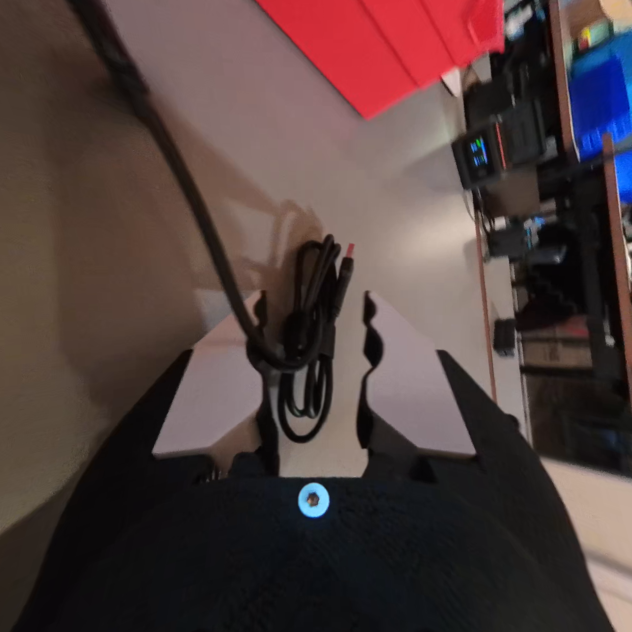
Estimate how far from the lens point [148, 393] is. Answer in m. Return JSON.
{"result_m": 0.077}
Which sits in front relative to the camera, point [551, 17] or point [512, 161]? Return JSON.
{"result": "point [512, 161]"}
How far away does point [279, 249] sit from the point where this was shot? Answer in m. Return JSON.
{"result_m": 0.170}
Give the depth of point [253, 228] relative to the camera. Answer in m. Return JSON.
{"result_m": 0.159}
